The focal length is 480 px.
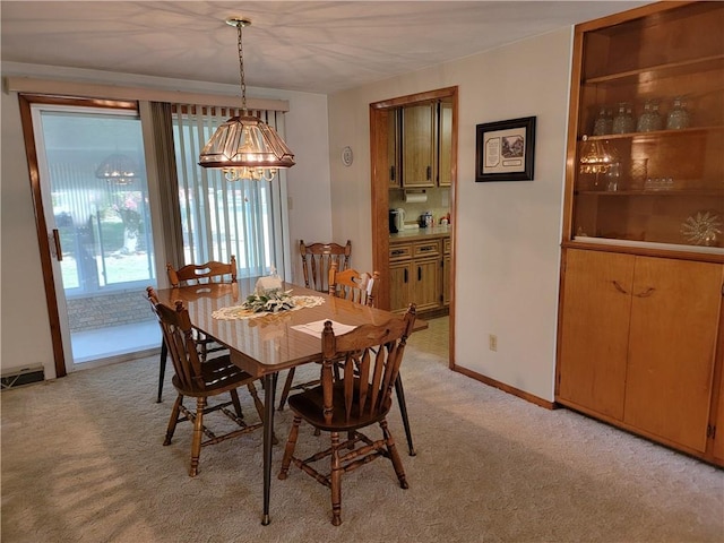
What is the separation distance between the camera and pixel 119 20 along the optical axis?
2426mm

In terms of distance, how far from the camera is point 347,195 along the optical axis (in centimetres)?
461

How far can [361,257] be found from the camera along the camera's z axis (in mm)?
4598

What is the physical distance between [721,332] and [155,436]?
10.0 feet

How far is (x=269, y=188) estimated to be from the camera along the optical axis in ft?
14.6

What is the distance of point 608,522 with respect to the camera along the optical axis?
2.02 m

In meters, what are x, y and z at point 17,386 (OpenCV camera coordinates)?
(-2.55, 0.85, 3.52)

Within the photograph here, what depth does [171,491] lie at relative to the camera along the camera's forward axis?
7.48 ft

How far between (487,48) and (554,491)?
103 inches

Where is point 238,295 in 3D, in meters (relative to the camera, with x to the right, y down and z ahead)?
(-0.81, 0.16, 3.09)

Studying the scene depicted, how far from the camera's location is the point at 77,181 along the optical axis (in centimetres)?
399

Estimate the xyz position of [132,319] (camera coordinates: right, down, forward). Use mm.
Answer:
(-2235, 469, 4637)

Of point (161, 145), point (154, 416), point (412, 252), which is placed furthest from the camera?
point (412, 252)

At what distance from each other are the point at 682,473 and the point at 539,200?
5.34 feet

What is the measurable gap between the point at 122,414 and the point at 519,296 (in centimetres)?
270

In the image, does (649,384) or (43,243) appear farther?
(43,243)

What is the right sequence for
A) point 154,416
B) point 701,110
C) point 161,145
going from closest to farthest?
point 701,110, point 154,416, point 161,145

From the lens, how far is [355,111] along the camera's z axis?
4.36m

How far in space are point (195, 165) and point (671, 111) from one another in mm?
3394

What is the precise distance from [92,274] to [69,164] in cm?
97

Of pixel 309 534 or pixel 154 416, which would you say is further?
pixel 154 416

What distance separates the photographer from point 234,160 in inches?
96.7

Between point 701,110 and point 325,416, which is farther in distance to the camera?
point 701,110
